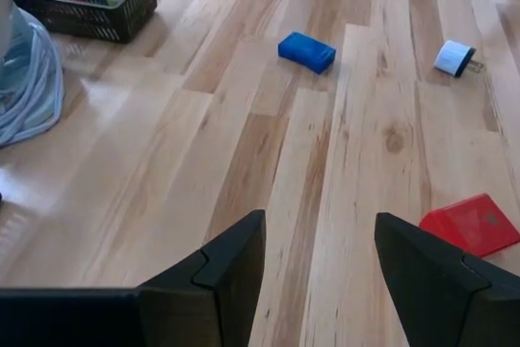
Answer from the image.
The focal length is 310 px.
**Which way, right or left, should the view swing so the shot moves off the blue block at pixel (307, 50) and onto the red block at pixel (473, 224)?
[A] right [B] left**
[A]

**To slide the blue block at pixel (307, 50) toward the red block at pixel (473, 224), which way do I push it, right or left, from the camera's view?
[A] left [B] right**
[B]

